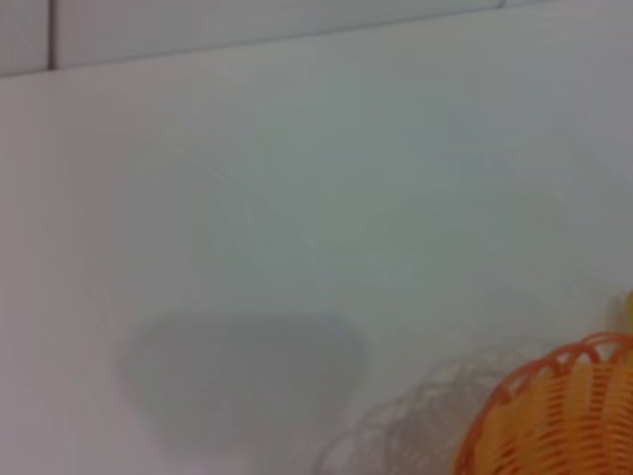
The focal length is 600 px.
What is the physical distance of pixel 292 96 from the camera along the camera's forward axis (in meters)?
0.405

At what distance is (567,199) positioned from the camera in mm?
434

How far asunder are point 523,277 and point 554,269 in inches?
1.09

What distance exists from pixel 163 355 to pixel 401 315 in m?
0.126

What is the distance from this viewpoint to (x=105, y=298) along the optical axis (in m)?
0.271

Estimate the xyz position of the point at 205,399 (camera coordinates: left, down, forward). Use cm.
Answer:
(4.4, 6.8, 25.7)

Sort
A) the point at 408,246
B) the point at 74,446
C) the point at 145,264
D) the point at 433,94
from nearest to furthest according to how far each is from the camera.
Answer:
the point at 74,446
the point at 145,264
the point at 408,246
the point at 433,94

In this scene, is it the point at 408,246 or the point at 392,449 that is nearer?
the point at 392,449

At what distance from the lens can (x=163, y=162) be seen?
33.2 centimetres

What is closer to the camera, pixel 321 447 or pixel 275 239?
pixel 321 447

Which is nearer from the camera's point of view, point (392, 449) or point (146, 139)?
point (392, 449)

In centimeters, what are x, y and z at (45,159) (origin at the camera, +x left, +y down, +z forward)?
(13.4, -4.1, 30.7)

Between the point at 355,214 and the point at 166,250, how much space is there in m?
0.116

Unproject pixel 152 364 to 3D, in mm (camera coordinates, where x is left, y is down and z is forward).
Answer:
(67, 53, 259)

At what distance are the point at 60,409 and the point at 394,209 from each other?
0.712ft

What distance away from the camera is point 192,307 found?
282 millimetres

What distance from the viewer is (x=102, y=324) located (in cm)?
26.3

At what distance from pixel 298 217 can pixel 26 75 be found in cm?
17.0

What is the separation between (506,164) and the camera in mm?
436

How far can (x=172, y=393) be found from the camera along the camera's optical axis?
10.01 inches

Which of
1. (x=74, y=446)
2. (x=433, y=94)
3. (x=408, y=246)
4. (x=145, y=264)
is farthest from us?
(x=433, y=94)

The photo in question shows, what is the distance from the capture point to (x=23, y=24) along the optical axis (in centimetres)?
31.8

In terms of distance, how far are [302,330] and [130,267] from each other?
0.087 metres
